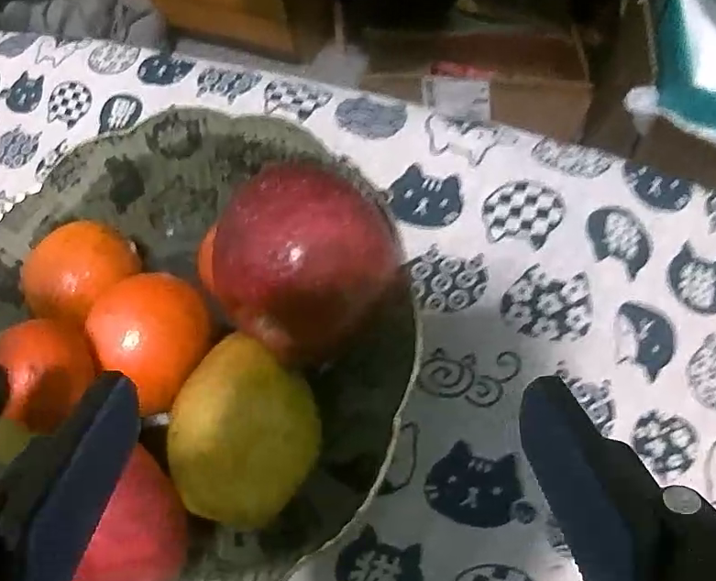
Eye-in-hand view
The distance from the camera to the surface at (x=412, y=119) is 29.5 cm.
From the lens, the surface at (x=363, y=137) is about 29.6 cm away.
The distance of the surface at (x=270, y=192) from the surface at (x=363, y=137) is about 11.6 cm.
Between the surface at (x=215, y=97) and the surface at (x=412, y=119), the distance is 11.9 cm.
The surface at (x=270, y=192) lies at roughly 19.6 cm from the camera.
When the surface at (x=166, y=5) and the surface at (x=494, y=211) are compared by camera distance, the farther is the surface at (x=166, y=5).
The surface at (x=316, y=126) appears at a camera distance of 30.3 cm.
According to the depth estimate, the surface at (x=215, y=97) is 31.7 cm from the camera.
